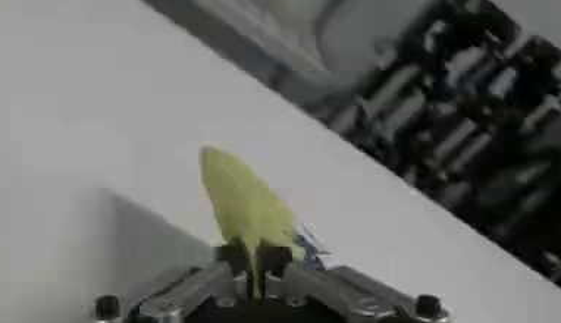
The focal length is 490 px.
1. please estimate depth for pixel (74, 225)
0.251 m
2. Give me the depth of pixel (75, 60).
0.358 m
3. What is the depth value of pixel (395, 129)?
1.218 m
